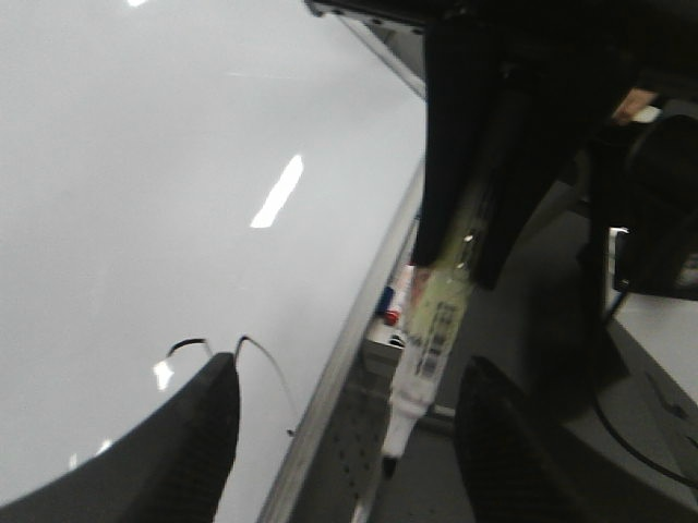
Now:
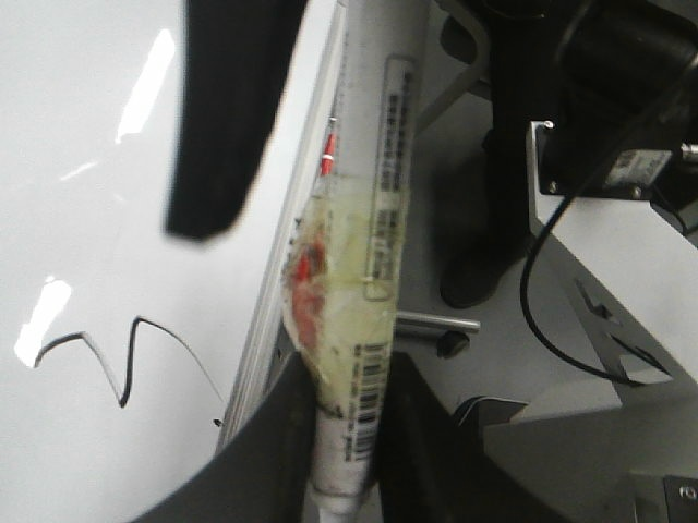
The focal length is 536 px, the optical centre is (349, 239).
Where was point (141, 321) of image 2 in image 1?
[246, 339]
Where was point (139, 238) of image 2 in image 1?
[252, 277]
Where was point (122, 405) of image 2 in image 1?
hidden
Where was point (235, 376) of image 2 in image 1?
[311, 399]
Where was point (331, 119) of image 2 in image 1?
[413, 207]
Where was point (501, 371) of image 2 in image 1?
hidden
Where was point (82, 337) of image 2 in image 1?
[203, 342]
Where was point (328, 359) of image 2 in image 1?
moved
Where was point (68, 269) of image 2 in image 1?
[201, 291]
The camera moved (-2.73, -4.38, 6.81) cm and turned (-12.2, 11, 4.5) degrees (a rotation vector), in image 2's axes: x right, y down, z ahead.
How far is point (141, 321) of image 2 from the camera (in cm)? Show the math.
Same point in image 1: (246, 339)
Lens distortion: small
With the camera's turn undone = (246, 339) rotated by (12.2, -11, -4.5) degrees = (141, 238)
Shift in y = 238 - 321 = -83 px
Pixels from centre = 238 - 239 = -1 px
Depth = (focal length * move down - pixels from centre * move ahead) / shift = (536 * (-4.38) - (-1) * 6.81) / (-83) = (-2347.68 - (-6.81)) / (-83) = -2340.87 / (-83) = 28.2 cm
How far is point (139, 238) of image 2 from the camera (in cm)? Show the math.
Same point in image 1: (252, 277)
Lens distortion: small
With the camera's turn undone = (252, 277) rotated by (12.2, -11, -4.5) degrees = (138, 173)
Shift in y = 173 - 238 = -65 px
Pixels from centre = 173 - 239 = -66 px
Depth = (focal length * move down - pixels from centre * move ahead) / shift = (536 * (-4.38) - (-66) * 6.81) / (-65) = (-2347.68 - (-449.46)) / (-65) = -1898.22 / (-65) = 29.2 cm
